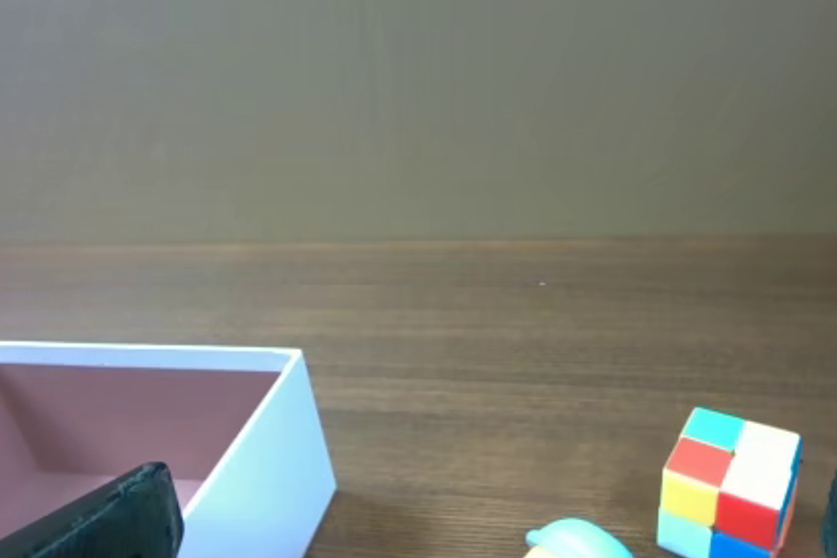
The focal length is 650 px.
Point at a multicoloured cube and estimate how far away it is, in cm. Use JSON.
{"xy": [729, 474], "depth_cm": 27.7}
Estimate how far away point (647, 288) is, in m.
0.534
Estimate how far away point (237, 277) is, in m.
0.603
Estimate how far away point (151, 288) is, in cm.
59.8
